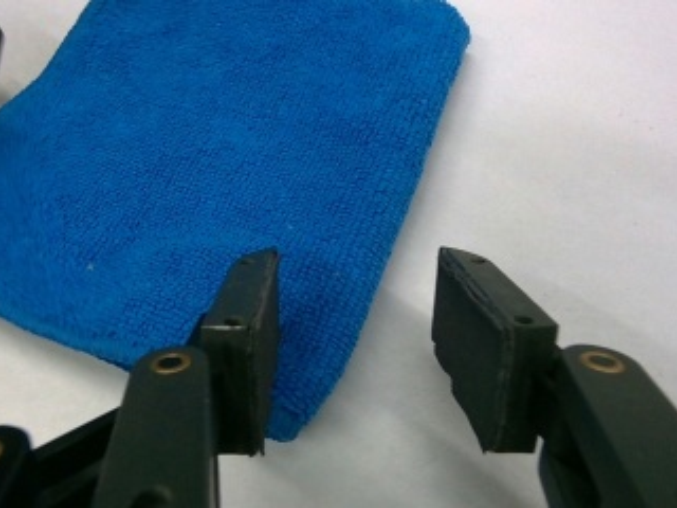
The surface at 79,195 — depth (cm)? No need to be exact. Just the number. 15
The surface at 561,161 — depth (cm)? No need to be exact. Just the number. 15
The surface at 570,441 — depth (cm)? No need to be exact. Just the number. 6
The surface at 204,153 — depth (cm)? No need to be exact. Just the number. 15
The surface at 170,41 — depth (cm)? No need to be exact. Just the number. 18
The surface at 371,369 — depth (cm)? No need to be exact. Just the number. 12
